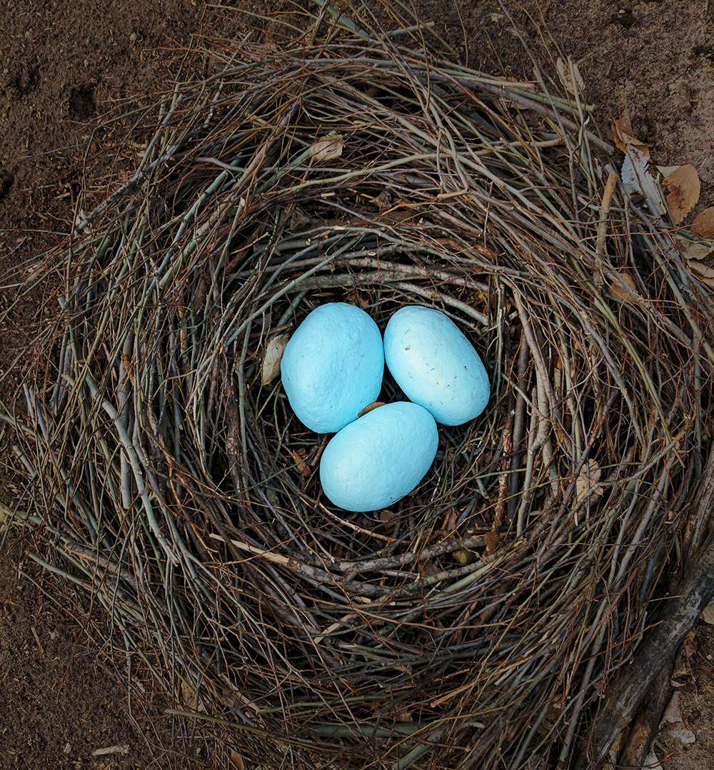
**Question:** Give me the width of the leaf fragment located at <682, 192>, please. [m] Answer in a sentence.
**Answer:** To fit around the leaf fragment located at <682, 192>, the fingers should spread 0.041 m.

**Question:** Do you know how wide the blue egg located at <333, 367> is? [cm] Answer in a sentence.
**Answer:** The span of the blue egg located at <333, 367> from edge to edge is 10.0 cm.

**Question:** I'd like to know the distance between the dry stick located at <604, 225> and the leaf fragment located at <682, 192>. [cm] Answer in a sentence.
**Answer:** Taking depth into account, the dry stick located at <604, 225> and the leaf fragment located at <682, 192> are 13.3 cm apart.

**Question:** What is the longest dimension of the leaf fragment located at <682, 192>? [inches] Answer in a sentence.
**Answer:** Along its longest axis, the leaf fragment located at <682, 192> measures 2.5 in.

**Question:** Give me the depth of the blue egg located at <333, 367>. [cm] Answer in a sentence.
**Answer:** From where the picture was taken, the blue egg located at <333, 367> is about 73.0 cm away.

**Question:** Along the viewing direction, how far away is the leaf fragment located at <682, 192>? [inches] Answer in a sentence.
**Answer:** Relative to the camera, the leaf fragment located at <682, 192> sits at a depth of 30.9 in.

